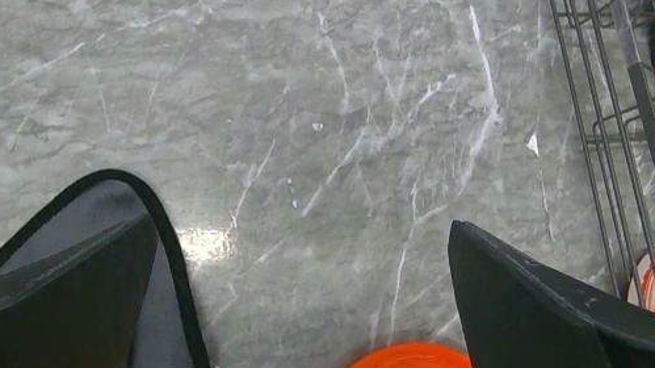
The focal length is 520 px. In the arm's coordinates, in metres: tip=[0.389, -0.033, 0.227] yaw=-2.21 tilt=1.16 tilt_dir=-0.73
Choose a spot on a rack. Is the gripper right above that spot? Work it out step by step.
Rack: pixel (651, 132)
Spot straight below the gripper: (250, 276)
Offset right in the image ≈ 0.224 m
Offset up in the image ≈ 0.083 m
Image right, in the arm's axes = (cos(yaw), sin(yaw)) = (cos(-2.21), sin(-2.21)) = (-0.597, -0.803)
Image up, in the arm's axes = (-sin(yaw), cos(yaw)) = (0.803, -0.597)
Move = offset right * image right + offset up * image up = 0.224 * (-0.597, -0.803) + 0.083 * (0.803, -0.597) = (-0.067, -0.229) m
Target = tip + move = (0.389, -0.033) + (-0.067, -0.229) = (0.322, -0.262) m
Length of the move = sqrt((-0.067)^2 + (-0.229)^2) = 0.239 m
Lined up (within 0.02 m)? 0.239 >= 0.02, so no
